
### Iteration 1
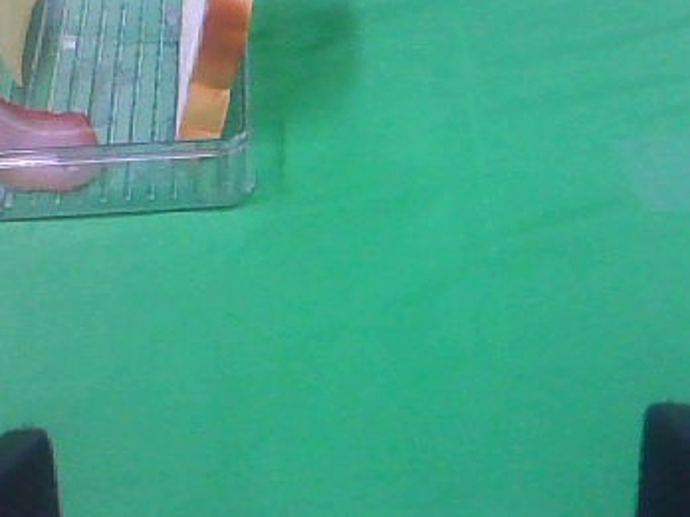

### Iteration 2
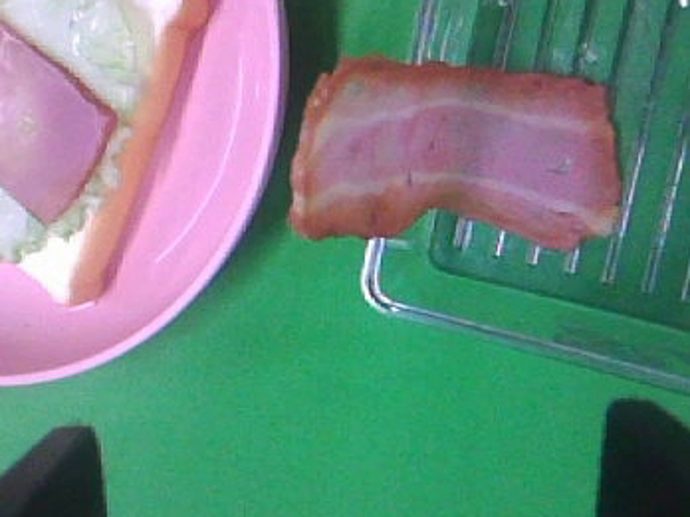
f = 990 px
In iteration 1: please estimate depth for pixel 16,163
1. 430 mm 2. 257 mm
1
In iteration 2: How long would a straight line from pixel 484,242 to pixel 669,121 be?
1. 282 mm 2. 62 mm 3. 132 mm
2
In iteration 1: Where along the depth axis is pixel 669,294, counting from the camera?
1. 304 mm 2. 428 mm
2
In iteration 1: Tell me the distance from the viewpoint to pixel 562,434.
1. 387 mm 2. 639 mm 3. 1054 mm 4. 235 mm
1
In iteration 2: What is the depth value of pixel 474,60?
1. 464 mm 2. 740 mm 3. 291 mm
3
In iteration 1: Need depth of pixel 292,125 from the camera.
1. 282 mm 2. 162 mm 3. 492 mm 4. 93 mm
3
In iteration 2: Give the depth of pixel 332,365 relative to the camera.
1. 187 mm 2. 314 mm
2
